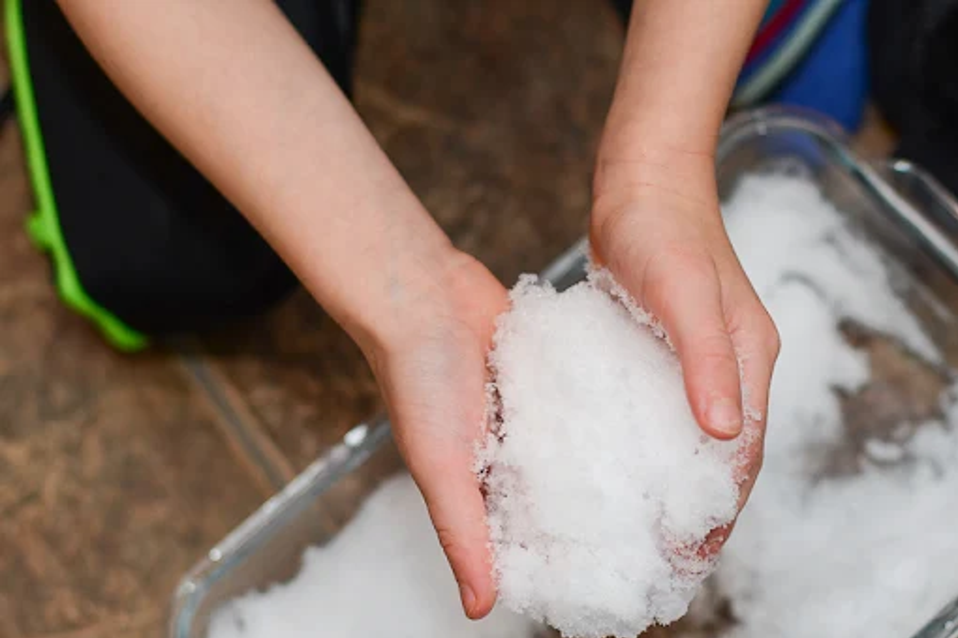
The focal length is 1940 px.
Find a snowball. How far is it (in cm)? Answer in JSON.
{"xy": [596, 464], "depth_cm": 60.1}
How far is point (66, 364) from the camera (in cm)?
80.9
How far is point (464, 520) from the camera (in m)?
0.60
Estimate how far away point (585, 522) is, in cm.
60.0
